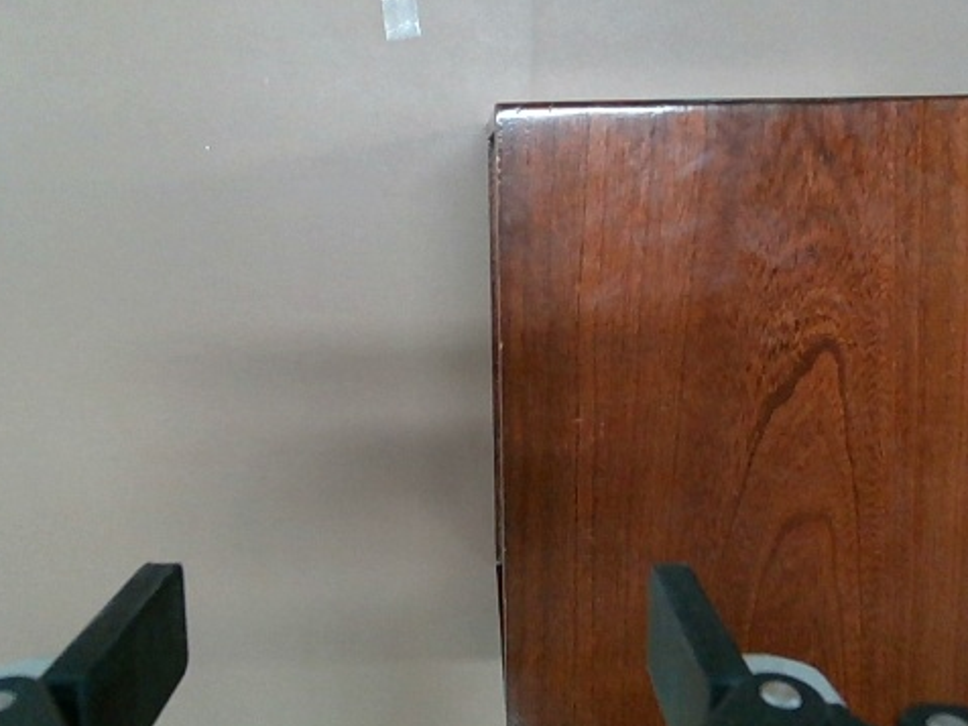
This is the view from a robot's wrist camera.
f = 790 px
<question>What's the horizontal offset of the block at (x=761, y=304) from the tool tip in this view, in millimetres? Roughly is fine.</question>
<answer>Right 150 millimeters.</answer>
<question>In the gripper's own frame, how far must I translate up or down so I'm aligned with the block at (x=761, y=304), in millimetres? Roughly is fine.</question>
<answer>Up 39 millimeters.</answer>
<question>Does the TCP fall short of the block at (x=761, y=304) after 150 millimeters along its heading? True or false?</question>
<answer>True.</answer>
